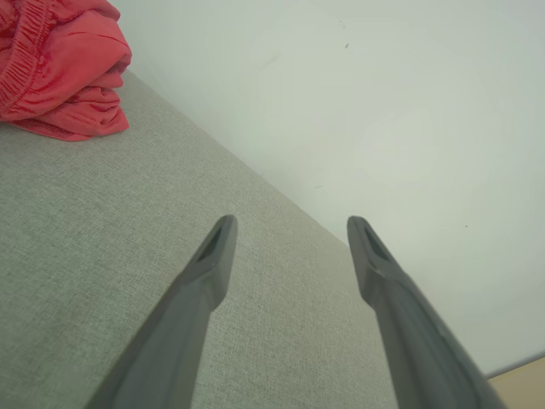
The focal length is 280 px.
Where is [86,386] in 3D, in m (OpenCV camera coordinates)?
(-0.101, 0.099, 0.144)

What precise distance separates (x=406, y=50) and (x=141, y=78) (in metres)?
0.523

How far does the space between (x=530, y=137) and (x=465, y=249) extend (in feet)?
1.104

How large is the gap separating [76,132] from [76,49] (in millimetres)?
64

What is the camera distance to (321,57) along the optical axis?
1.765 ft

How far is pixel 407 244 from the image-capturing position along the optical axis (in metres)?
0.766

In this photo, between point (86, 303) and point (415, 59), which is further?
point (415, 59)

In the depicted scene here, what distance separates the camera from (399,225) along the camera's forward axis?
0.734 meters

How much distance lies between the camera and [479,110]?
1.903 ft

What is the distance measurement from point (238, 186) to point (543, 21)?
2.149ft

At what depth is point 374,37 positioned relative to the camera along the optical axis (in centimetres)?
52.0

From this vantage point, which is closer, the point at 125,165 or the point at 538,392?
the point at 125,165

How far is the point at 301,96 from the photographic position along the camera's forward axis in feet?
1.886

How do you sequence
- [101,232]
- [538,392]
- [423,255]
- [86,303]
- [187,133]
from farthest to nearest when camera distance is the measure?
1. [538,392]
2. [423,255]
3. [187,133]
4. [101,232]
5. [86,303]

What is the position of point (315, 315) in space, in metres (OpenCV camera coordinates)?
(0.049, 0.126, 0.305)

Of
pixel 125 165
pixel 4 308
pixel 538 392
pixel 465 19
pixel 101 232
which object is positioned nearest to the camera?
pixel 4 308

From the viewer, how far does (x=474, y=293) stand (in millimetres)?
860

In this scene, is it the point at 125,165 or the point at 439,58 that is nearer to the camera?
the point at 125,165

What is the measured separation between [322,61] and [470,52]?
0.291 metres

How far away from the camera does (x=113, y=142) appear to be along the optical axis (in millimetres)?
268

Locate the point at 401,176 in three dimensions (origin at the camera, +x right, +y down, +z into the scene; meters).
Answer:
(0.315, -0.068, 0.662)

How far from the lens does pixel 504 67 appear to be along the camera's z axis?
1.746 ft

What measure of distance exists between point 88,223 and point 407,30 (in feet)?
1.978
